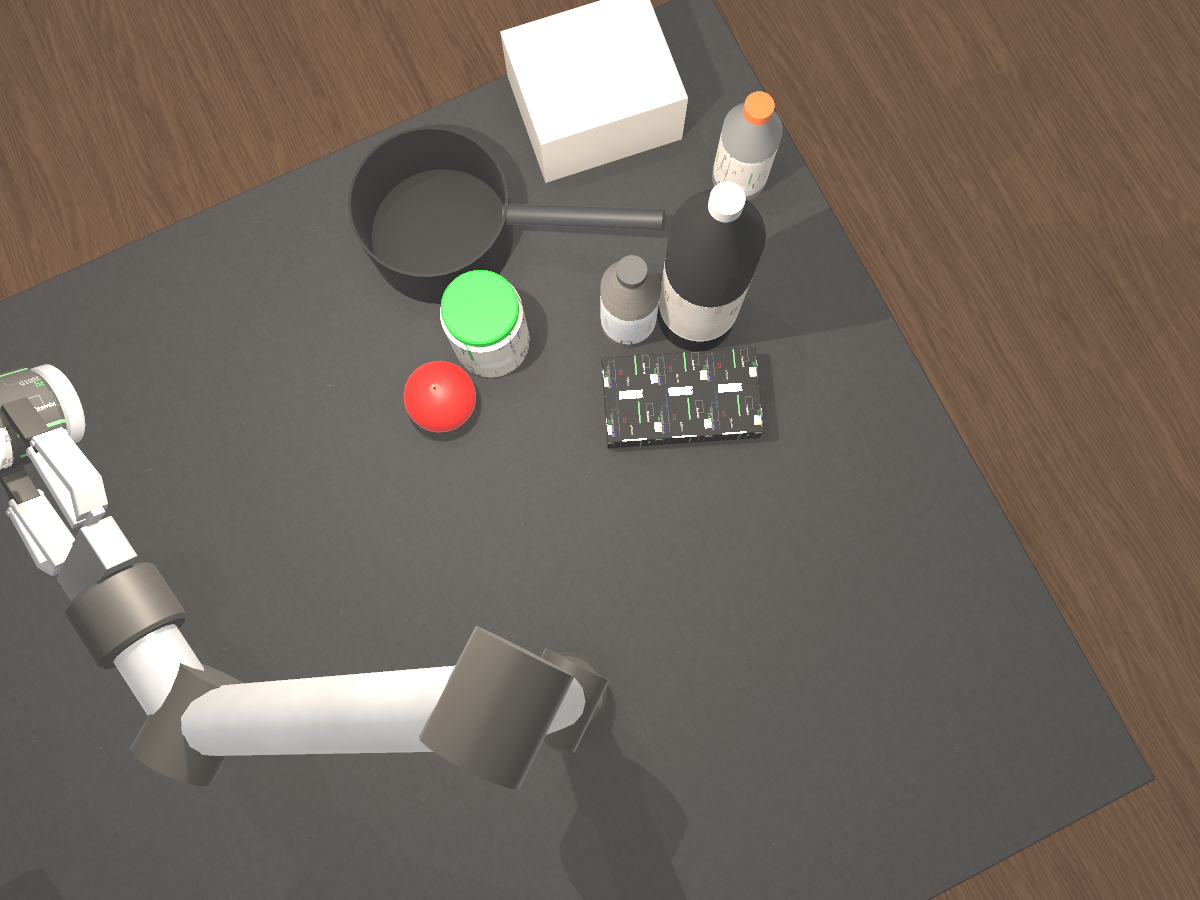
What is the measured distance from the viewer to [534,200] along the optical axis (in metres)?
1.225

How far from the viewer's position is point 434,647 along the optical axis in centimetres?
113.1

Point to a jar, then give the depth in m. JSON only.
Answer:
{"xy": [46, 402], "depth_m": 0.805}

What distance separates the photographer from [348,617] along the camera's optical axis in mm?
1137

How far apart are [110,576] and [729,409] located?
633mm

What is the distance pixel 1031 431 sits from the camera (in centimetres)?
186.4

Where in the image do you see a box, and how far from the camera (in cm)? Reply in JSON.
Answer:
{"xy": [682, 397], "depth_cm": 114.5}

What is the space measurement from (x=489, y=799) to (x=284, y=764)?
0.218 meters

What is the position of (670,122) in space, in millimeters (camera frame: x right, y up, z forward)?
(79, 366, 1188)

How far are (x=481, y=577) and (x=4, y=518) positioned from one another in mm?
526

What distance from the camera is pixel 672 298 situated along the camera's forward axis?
1.066 metres

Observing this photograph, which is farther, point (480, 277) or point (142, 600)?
point (480, 277)

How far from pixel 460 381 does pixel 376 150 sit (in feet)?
0.871

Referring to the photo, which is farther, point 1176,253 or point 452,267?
point 1176,253

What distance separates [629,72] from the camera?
3.776 feet

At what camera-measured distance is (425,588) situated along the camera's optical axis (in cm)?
114.2

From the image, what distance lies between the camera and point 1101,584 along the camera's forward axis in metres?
1.813

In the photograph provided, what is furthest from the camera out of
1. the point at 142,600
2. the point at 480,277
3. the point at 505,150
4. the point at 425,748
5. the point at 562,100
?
the point at 505,150

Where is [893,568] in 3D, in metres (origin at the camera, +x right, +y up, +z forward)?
(0.316, -0.128, 1.144)
